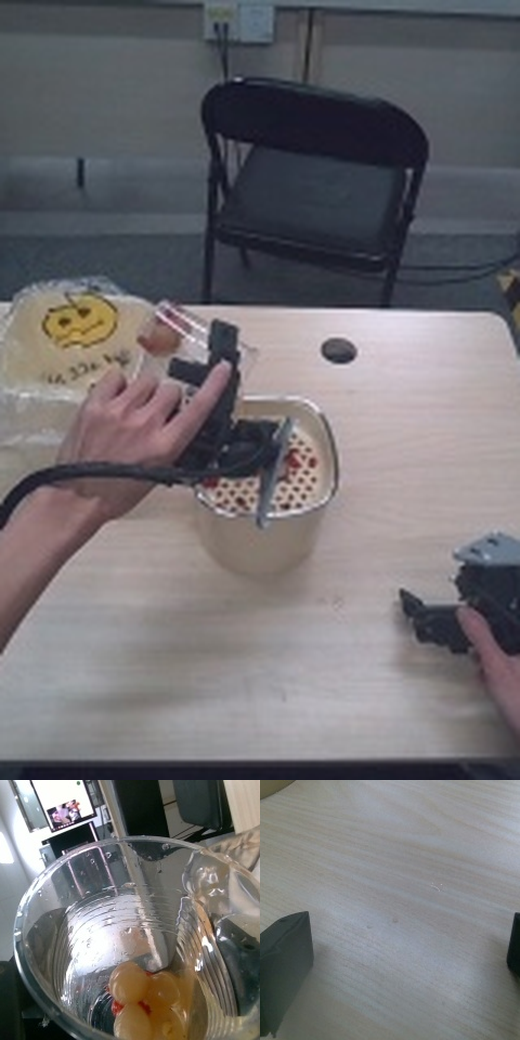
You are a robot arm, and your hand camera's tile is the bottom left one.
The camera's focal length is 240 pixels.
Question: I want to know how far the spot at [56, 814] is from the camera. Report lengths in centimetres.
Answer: Approximately 166.5 centimetres

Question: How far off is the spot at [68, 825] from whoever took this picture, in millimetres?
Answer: Approximately 1696 millimetres

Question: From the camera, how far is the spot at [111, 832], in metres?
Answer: Approximately 1.570 metres

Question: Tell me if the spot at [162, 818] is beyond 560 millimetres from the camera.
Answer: Yes

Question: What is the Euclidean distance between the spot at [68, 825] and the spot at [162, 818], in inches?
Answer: Approximately 40.2 inches

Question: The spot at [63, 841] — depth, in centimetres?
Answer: Approximately 175.1 centimetres

